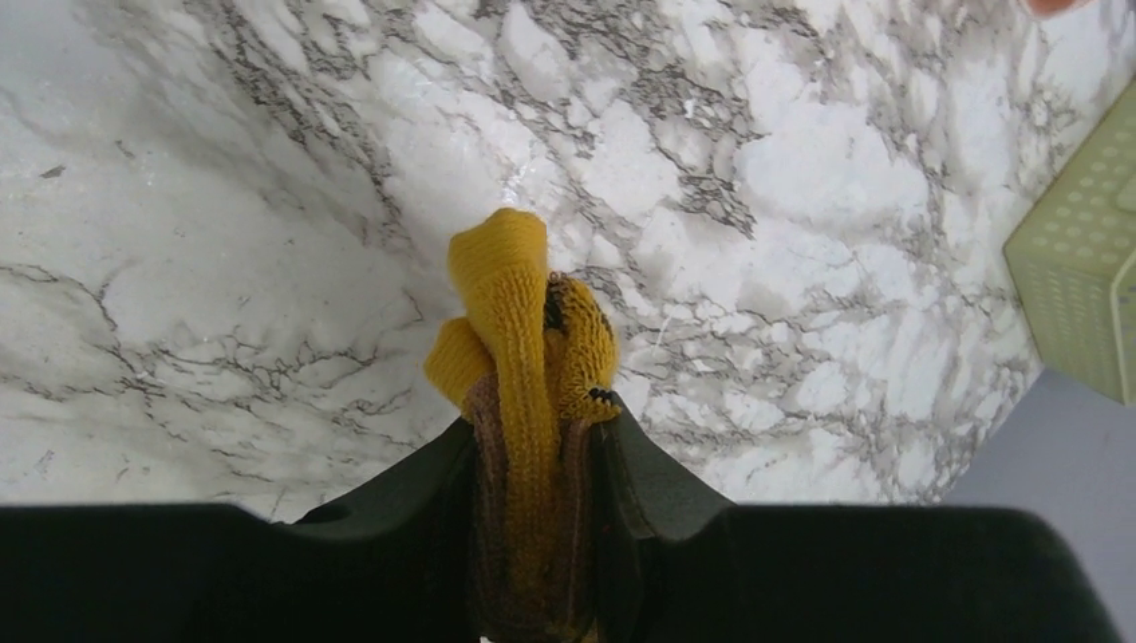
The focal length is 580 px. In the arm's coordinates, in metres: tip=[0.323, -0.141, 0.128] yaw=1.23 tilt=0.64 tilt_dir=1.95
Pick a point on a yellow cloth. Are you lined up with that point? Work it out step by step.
Yellow cloth: pixel (553, 362)
Going straight down, the gripper lands at: (414, 260)
Error right in the image ~ -0.005 m (as if seen from straight overhead; perspective puts the point's pixel right of the landing spot)
Error up in the image ~ 0.020 m (as if seen from straight overhead; perspective puts the point's pixel below the landing spot)
Image right, in the arm's axes = (cos(yaw), sin(yaw)) = (cos(1.23), sin(1.23)) = (0.334, 0.942)
Image up, in the arm's axes = (-sin(yaw), cos(yaw)) = (-0.942, 0.334)
Move = error right * image right + error up * image up = -0.005 * (0.334, 0.942) + 0.020 * (-0.942, 0.334) = (-0.021, 0.002) m
New position = tip + move = (0.323, -0.141) + (-0.021, 0.002) = (0.302, -0.139) m
Length of the move = sqrt((-0.021)**2 + 0.002**2) = 0.021 m
Lined up (within 0.02 m)? 0.021 >= 0.02, so no
